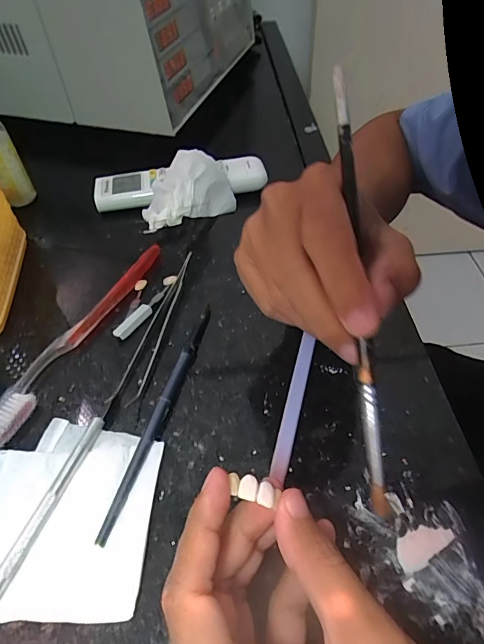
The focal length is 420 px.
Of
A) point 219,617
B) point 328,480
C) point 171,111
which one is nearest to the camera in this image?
point 219,617

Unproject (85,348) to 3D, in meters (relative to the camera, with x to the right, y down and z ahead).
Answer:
(-0.111, 0.019, 0.299)

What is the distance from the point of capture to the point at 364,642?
5.22 inches

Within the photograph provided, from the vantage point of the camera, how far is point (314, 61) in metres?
0.959

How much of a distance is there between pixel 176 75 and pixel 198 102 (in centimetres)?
4.8

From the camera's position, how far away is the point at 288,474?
0.777ft

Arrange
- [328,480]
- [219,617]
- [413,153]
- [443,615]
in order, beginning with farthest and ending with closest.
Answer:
1. [413,153]
2. [328,480]
3. [443,615]
4. [219,617]

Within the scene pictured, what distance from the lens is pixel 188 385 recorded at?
27.6 cm

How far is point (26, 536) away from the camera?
21.4 centimetres

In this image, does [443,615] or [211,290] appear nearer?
[443,615]

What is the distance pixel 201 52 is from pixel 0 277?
39.4 centimetres

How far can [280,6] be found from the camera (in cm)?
84.0

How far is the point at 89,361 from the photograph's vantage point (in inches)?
11.46

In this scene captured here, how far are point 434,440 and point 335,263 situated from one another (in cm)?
14.5

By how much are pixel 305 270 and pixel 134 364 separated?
0.158 meters

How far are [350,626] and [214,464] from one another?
120 mm

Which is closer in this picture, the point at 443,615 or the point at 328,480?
the point at 443,615

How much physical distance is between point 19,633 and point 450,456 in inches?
9.24

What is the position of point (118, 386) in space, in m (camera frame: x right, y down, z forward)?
(-0.080, 0.042, 0.272)

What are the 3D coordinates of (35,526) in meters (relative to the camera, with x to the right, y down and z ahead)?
(-0.107, 0.106, 0.217)

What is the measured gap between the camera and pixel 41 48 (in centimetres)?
45.6

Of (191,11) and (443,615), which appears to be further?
(191,11)

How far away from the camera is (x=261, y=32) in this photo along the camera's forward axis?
781mm
